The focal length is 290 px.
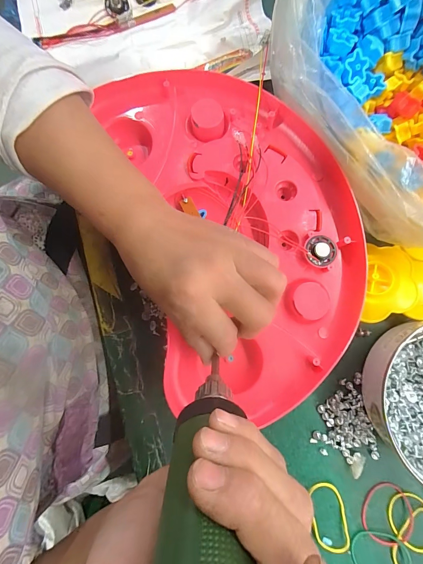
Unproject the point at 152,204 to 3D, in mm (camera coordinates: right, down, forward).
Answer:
(-43, -60, 215)

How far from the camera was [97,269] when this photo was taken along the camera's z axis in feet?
1.024

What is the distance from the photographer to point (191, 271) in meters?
0.181

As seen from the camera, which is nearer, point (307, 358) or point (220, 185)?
point (307, 358)

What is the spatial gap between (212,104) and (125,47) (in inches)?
6.16

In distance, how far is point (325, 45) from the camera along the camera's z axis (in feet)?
0.759

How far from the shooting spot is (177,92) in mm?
296

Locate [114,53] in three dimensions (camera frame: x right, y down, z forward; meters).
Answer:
(-0.114, -0.276, 0.332)

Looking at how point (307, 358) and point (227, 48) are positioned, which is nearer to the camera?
point (307, 358)

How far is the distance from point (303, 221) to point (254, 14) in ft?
0.883

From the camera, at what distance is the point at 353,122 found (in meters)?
0.233

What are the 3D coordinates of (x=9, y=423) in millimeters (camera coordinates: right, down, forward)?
(-106, 74, 168)

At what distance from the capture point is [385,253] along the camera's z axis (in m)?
0.274

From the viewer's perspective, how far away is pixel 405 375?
264 millimetres

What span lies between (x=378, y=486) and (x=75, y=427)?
279mm

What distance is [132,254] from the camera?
0.204 metres

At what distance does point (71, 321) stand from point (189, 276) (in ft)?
0.469

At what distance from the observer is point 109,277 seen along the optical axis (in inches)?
12.20

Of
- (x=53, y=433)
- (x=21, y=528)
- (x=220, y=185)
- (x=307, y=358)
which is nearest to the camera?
(x=21, y=528)

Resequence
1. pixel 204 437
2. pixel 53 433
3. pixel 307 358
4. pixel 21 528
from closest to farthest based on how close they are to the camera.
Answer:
pixel 204 437, pixel 21 528, pixel 53 433, pixel 307 358

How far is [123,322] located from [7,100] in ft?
0.661

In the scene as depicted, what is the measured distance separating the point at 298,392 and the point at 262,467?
0.143 meters

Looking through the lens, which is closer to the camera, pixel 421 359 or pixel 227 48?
pixel 421 359
